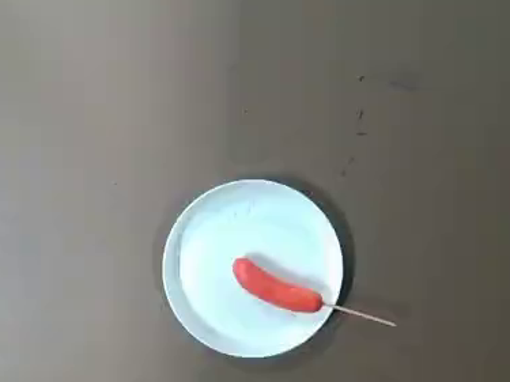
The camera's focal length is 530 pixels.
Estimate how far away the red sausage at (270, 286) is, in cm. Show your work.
True size ≈ 9.4 cm
Edges: (232, 268), (317, 309)
Apparent size = √((317 - 232)² + (309 - 268)²) = 94 px
Distance = focal length · true size / apparent size = 530 · 9.4 / 94 = 53.0 cm
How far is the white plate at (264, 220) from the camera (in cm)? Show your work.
True size ≈ 18.5 cm
Edges: (162, 268), (342, 268)
Apparent size = 342 - 162 = 180 px
Distance = focal length · true size / apparent size = 530 · 18.5 / 180 = 54.5 cm
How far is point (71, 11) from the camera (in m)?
0.536
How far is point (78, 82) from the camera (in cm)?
54.3
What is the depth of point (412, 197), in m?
0.542
